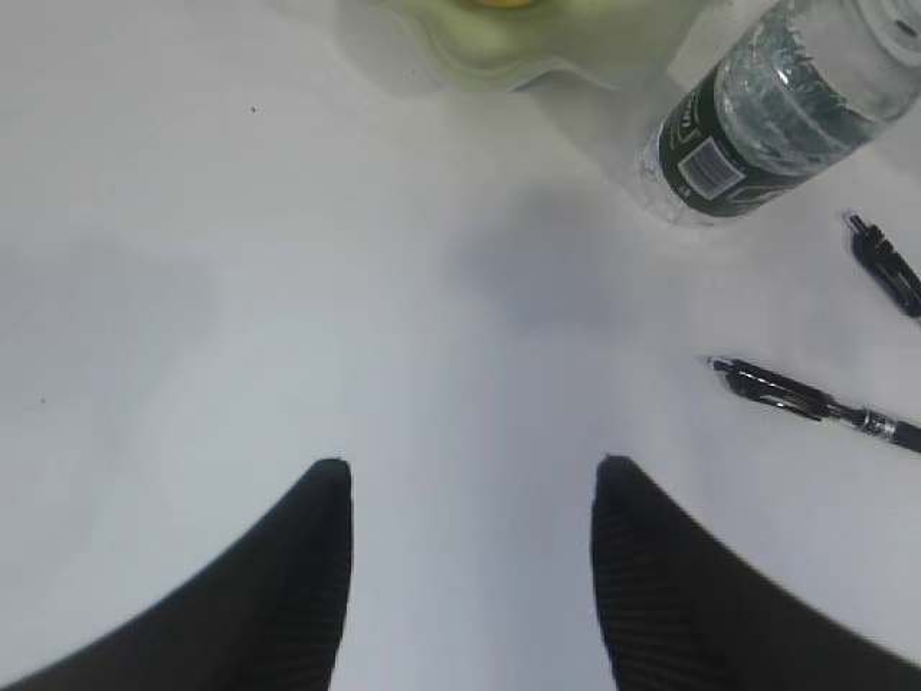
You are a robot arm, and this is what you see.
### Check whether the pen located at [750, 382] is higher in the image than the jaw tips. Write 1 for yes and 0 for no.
1.

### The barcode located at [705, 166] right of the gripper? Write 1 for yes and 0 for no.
1

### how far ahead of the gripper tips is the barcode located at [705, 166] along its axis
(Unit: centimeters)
19.6 cm.

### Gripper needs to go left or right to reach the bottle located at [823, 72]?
Right.

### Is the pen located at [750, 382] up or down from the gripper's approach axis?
Down.

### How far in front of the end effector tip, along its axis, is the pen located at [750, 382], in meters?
0.204 m.

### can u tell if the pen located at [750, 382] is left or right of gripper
Right.

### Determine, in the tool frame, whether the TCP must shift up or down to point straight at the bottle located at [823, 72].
Up.

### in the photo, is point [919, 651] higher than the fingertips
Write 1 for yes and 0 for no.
0.

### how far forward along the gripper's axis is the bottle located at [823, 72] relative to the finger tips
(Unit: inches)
5.5 in.

